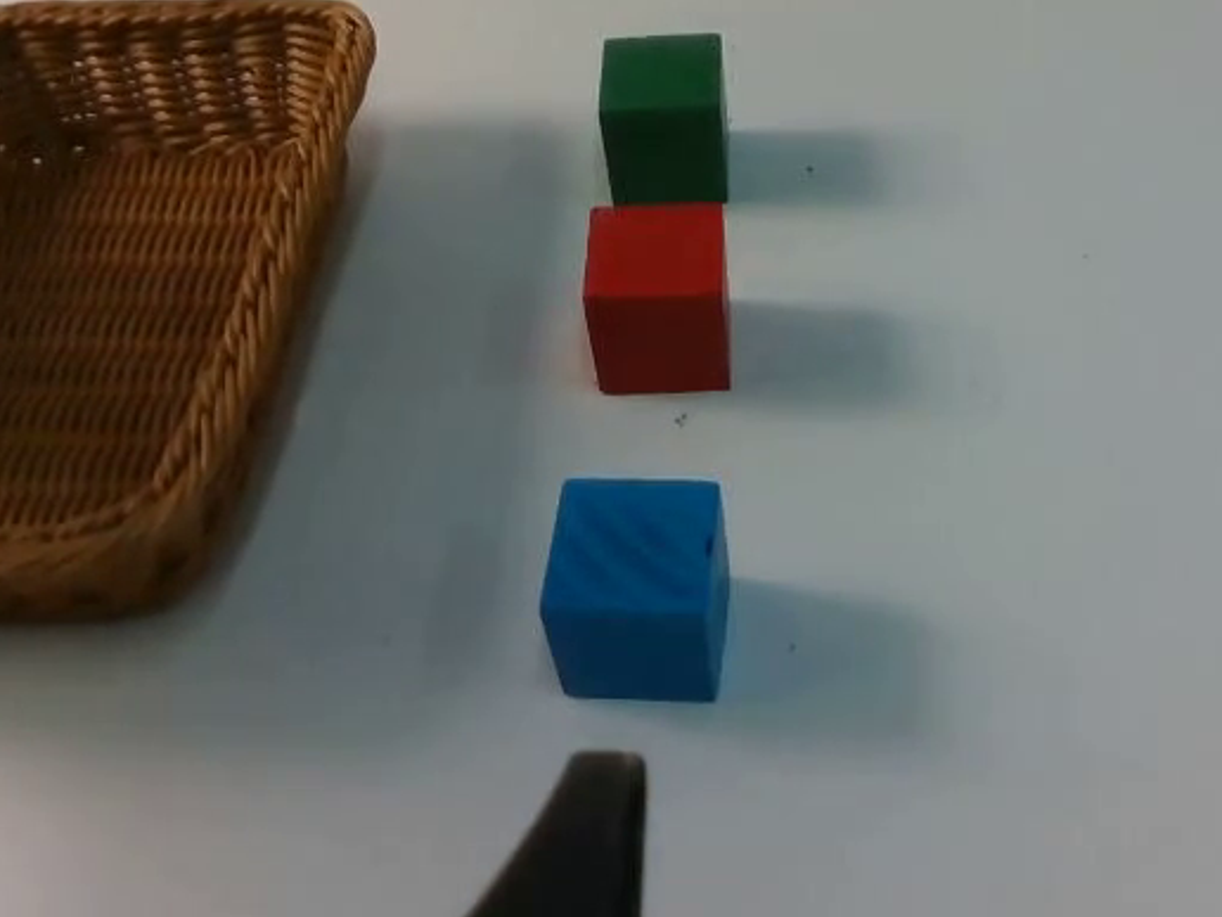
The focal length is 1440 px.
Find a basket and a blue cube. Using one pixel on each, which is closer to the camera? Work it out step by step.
Basket: at (148, 150), depth ≈ 64.4 cm
Blue cube: at (638, 572), depth ≈ 41.7 cm
Comparison: 41.7 < 64.4
Closer to the camera: blue cube
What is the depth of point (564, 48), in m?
0.694
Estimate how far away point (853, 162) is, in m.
0.620
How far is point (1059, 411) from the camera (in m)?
0.517
